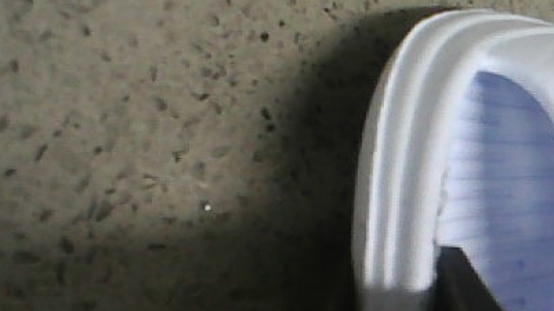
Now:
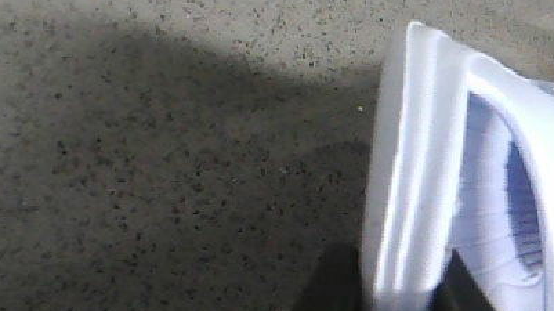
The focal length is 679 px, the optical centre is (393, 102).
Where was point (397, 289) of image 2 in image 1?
moved
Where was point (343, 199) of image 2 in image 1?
out of view
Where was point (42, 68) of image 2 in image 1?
out of view
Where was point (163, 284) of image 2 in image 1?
out of view
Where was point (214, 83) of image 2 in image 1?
hidden
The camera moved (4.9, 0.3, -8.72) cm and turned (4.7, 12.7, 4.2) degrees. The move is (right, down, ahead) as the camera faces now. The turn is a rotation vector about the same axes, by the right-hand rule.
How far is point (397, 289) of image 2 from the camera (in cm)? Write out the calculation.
Same point in image 1: it moved, so can't triangulate
Depth ≈ 9.8 cm
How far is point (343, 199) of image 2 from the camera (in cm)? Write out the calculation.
Same point in image 1: out of view, so can't triangulate
Depth ≈ 31.0 cm
